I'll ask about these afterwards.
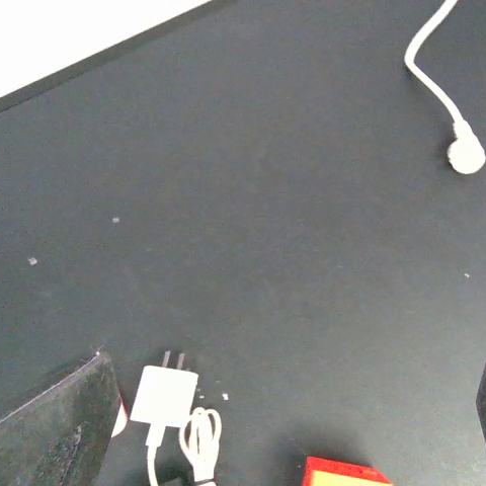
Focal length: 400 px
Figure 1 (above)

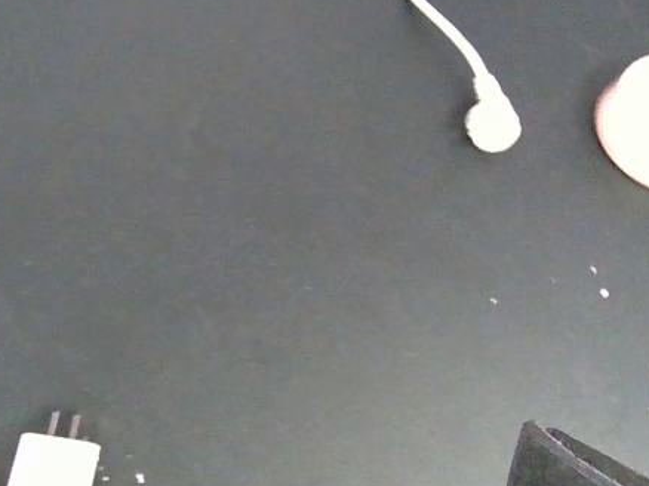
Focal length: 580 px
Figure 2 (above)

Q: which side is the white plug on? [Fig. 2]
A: right
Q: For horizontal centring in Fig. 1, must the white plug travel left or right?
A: left
